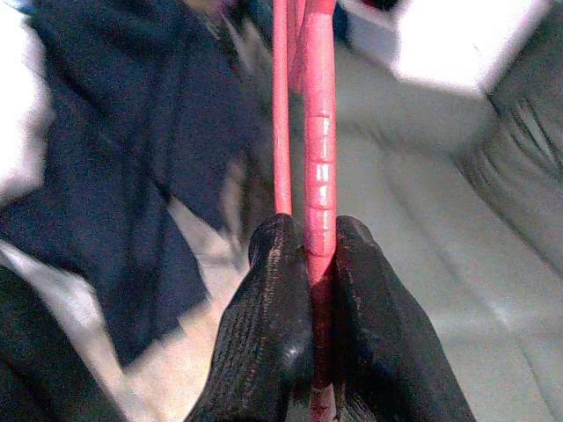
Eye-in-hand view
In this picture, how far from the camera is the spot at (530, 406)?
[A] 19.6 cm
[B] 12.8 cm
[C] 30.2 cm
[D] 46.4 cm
D
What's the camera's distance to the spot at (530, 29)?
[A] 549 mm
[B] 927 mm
B
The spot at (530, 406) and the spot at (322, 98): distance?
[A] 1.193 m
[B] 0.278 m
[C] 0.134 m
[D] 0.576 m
D
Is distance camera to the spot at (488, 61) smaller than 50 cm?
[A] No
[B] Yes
A
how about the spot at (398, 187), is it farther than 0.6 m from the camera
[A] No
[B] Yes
B
